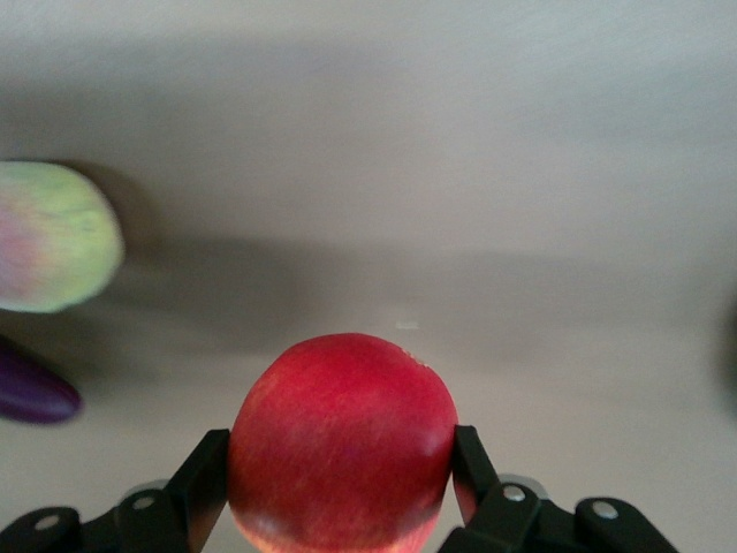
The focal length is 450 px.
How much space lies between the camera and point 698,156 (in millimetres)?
222

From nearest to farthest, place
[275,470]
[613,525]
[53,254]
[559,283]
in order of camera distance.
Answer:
[613,525] < [275,470] < [53,254] < [559,283]

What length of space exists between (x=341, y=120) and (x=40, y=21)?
0.142 metres

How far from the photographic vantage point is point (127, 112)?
0.219 m

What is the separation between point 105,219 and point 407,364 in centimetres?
17.3

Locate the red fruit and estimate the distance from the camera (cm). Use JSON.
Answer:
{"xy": [343, 438], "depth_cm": 12.1}

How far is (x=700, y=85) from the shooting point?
0.208 m

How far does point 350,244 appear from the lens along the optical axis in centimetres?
24.9

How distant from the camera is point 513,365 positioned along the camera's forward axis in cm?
28.5

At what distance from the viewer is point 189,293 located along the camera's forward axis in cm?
26.5

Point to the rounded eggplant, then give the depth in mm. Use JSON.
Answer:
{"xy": [33, 393], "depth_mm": 280}

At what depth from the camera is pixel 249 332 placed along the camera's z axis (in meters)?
0.277

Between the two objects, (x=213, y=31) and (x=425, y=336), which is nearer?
(x=213, y=31)

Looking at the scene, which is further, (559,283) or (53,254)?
(559,283)

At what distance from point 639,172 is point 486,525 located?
20.4 cm

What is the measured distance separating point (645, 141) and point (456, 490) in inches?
7.52

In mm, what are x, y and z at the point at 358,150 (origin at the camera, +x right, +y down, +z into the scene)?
(-6, -65, 225)

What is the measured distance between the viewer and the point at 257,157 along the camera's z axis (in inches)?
8.96

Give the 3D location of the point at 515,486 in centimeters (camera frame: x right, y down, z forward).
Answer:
(3.6, 5.2, 11.0)
